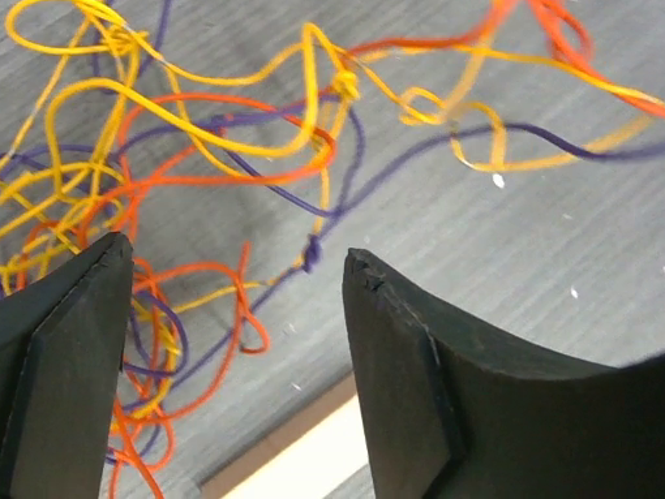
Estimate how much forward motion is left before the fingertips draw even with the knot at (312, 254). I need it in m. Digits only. 0.03
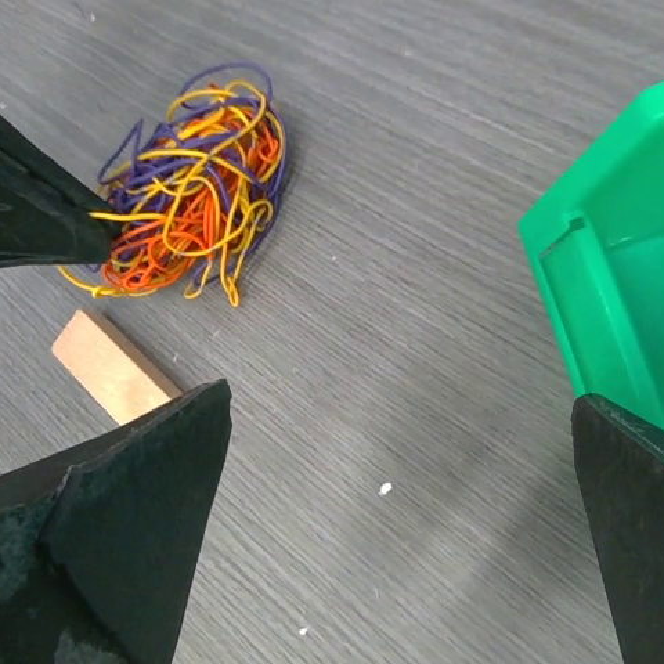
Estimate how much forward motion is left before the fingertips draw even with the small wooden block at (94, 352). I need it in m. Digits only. 0.08
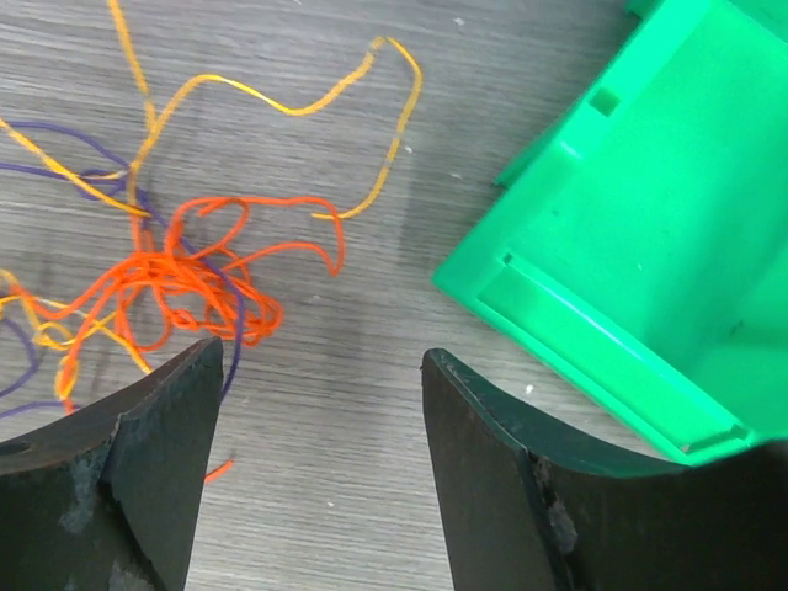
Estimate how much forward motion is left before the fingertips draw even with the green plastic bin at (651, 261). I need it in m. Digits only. 0.07
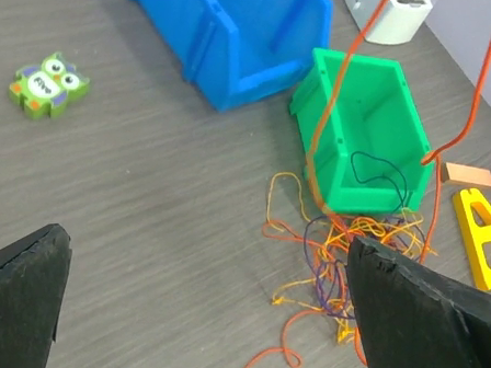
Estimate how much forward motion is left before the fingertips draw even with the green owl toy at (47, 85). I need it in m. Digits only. 0.30
